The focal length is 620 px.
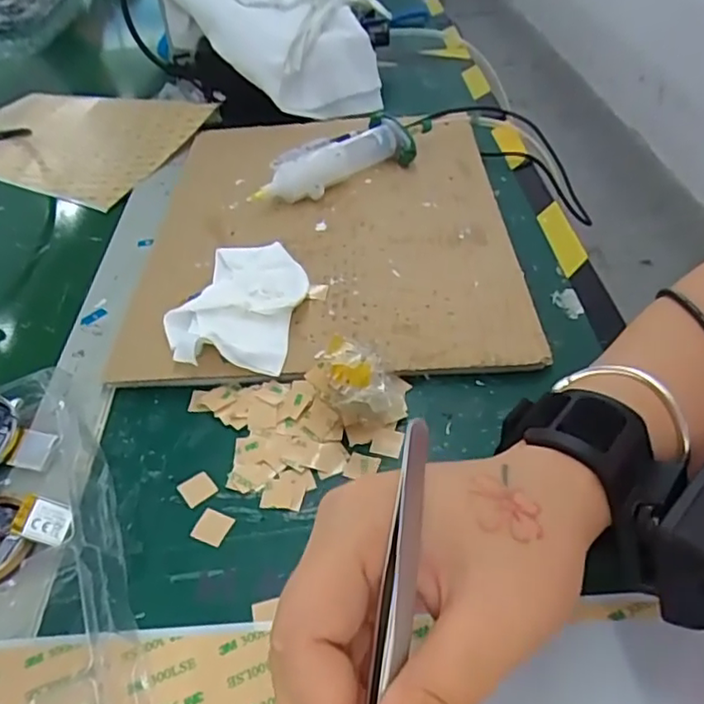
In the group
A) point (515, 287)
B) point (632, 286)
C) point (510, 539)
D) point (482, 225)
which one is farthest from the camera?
point (632, 286)

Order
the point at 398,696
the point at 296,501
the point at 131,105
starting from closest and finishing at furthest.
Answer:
the point at 398,696 < the point at 296,501 < the point at 131,105

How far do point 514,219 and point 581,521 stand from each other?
0.313 m

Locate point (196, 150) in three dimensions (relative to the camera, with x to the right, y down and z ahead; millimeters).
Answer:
(-144, -186, 570)

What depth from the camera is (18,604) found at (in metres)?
0.259

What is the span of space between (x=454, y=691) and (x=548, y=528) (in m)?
0.053

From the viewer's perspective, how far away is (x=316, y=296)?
1.282 ft

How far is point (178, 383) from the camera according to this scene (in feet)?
1.139

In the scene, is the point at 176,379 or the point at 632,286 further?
the point at 632,286

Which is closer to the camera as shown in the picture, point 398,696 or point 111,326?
point 398,696

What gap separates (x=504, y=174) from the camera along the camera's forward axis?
1.669ft

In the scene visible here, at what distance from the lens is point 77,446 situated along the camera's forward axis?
0.302m

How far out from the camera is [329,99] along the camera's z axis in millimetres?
599

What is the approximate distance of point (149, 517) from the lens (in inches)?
11.41

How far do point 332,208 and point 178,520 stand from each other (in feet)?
0.868

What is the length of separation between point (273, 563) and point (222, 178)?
1.163ft

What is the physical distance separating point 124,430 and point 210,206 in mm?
217

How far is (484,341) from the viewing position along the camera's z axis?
349 millimetres

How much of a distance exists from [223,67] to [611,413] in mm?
532

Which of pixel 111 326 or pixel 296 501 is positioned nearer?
pixel 296 501

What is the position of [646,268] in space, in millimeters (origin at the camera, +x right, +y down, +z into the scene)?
(783, -223, 1637)

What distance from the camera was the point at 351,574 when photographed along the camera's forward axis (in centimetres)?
16.5

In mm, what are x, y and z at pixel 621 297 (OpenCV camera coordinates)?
(707, -144, 1615)
